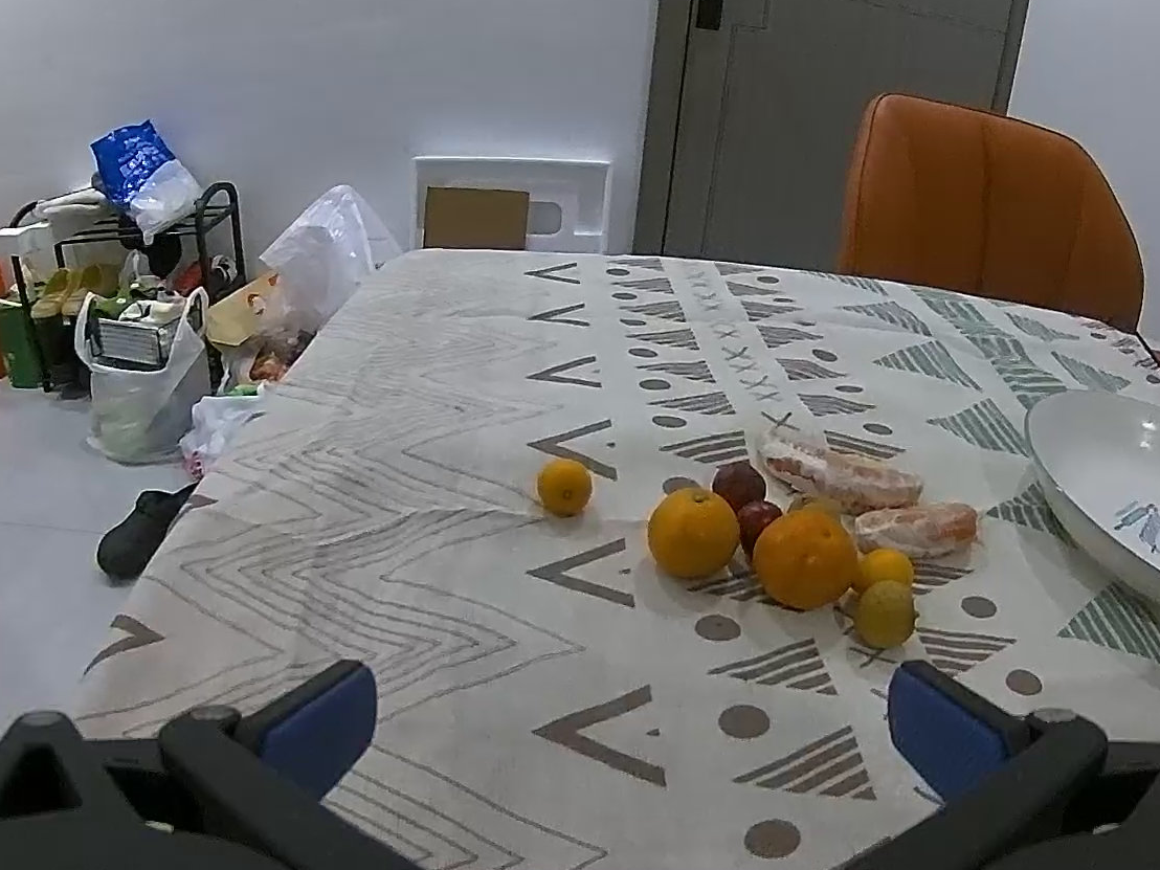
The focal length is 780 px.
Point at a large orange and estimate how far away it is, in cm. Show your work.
Position in the image: (803, 556)
Edges: (760, 582), (851, 537)
Size in the image = √((851 − 760)² + (582 − 537)²) = 102 px
Actual size ≈ 4.2 cm
Depth = focal length × actual size ÷ size in the image = 780 × 4.2 ÷ 102 = 32.1 cm
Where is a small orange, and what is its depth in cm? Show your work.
Position in the image: (693, 527)
Edges: (669, 572), (716, 494)
Size in the image = √((716 − 669)² + (572 − 494)²) = 91 px
Actual size ≈ 3.8 cm
Depth = focal length × actual size ÷ size in the image = 780 × 3.8 ÷ 91 = 32.6 cm
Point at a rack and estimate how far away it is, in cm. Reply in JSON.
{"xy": [216, 205], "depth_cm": 162.0}
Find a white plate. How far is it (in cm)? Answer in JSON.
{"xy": [1146, 489], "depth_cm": 41.7}
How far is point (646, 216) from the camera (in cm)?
178.9
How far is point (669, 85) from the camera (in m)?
1.609
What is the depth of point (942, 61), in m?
1.575
